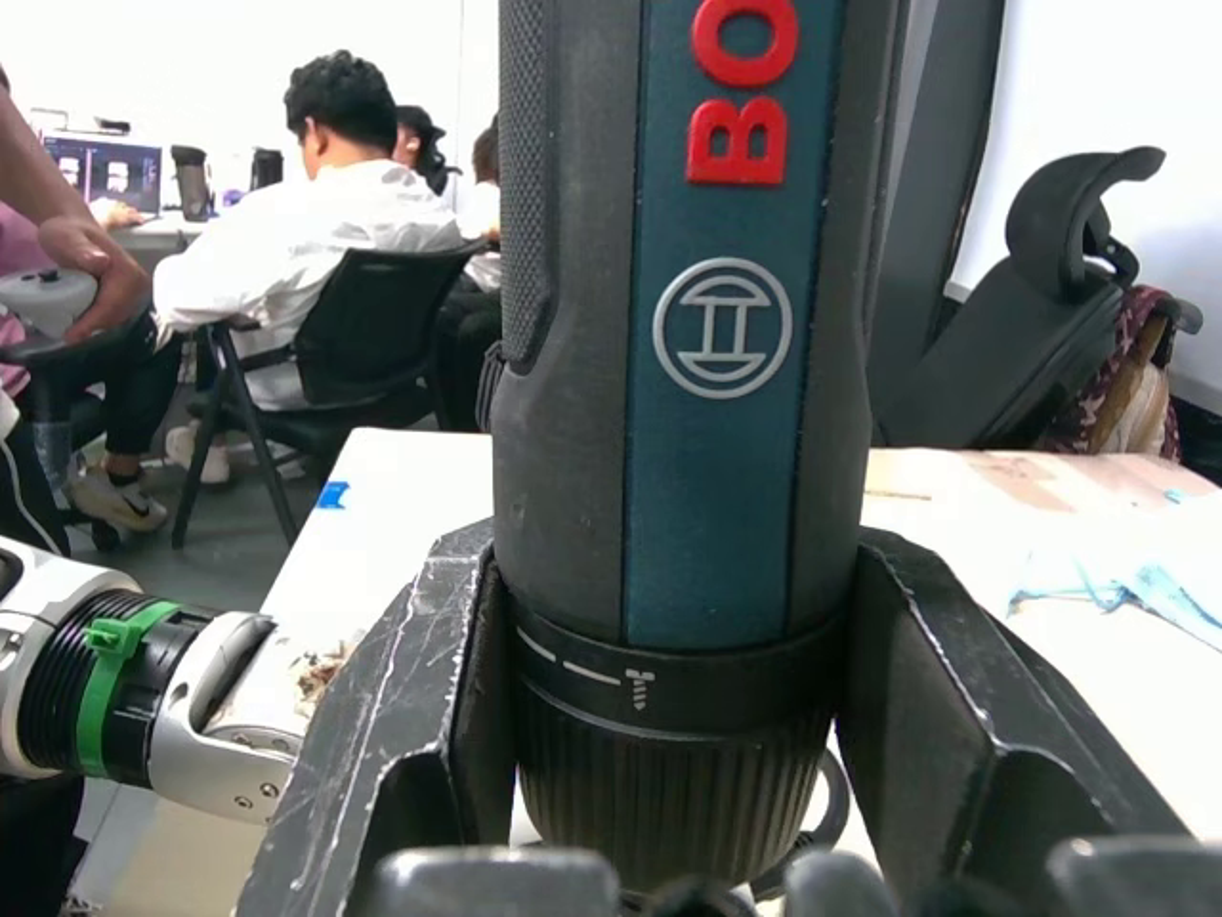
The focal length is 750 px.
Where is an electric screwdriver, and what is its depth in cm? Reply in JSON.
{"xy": [680, 411], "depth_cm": 6.3}
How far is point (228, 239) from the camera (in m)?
1.327
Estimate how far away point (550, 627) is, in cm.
7.1
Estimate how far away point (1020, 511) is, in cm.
61.5
